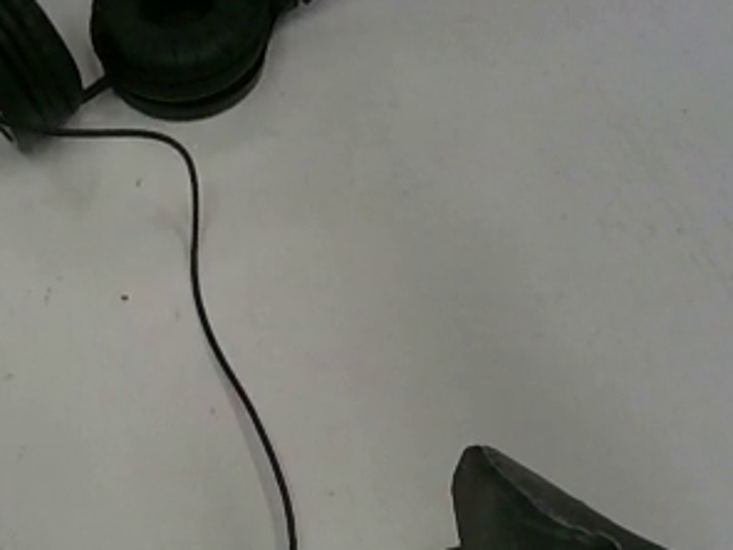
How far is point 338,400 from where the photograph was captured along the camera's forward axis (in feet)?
1.082

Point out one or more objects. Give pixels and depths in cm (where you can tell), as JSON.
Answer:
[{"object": "headphones", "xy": [186, 30], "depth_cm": 36.1}, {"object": "cord", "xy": [253, 419]}]

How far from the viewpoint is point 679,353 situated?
13.77 inches

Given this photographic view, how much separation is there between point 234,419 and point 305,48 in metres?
0.162

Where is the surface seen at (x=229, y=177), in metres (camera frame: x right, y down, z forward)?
(-0.053, -0.037, 0.369)

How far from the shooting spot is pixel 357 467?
1.047ft

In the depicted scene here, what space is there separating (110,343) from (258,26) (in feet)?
0.434

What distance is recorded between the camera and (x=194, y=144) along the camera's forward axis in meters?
0.375

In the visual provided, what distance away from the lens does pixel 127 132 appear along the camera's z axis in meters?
0.373

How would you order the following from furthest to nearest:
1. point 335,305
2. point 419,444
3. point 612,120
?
point 612,120
point 335,305
point 419,444

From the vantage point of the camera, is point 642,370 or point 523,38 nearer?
point 642,370

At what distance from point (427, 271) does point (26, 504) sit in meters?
0.162

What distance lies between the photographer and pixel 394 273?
1.166 feet

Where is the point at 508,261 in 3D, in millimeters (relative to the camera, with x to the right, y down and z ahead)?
(50, -4, 362)

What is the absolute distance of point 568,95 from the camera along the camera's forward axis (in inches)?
15.75

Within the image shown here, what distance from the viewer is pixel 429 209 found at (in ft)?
1.213

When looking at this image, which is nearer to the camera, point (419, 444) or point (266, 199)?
point (419, 444)

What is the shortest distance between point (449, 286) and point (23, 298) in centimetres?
15.3
